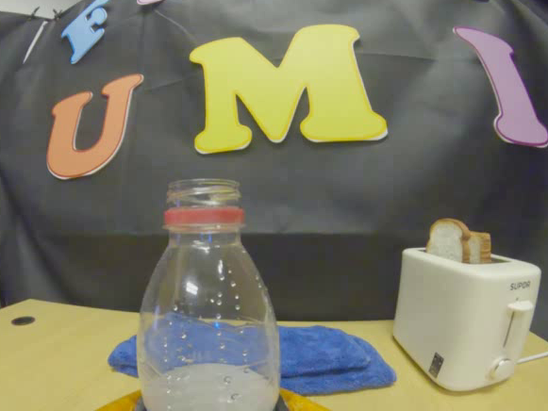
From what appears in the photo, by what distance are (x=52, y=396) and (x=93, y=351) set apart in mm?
146

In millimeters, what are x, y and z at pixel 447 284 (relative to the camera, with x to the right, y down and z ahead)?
(213, 92, 309)

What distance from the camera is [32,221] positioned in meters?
0.665

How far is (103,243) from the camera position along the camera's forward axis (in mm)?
596

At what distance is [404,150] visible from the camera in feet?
1.592

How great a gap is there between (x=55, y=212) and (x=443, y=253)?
0.852 m

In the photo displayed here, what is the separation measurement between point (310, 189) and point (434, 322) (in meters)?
0.307

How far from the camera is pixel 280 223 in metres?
0.517

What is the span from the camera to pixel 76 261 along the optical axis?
2.026 feet

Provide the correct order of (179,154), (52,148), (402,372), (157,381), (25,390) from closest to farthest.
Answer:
(157,381) < (25,390) < (402,372) < (179,154) < (52,148)

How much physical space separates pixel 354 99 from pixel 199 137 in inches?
11.99

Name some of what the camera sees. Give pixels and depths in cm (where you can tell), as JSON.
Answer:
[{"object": "white toaster", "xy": [467, 319], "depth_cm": 26.0}, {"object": "clear water bottle", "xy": [209, 366]}, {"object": "folded blue cloth", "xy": [324, 356], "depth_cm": 33.8}]

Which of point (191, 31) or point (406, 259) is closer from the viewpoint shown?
point (406, 259)

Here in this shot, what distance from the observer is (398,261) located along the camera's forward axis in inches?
19.37

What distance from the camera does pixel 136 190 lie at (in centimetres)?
58.8

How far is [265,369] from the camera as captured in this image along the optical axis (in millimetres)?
99

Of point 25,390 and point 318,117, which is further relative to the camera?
point 318,117

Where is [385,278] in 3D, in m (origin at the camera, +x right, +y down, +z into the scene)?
(0.204, 0.137, 0.501)
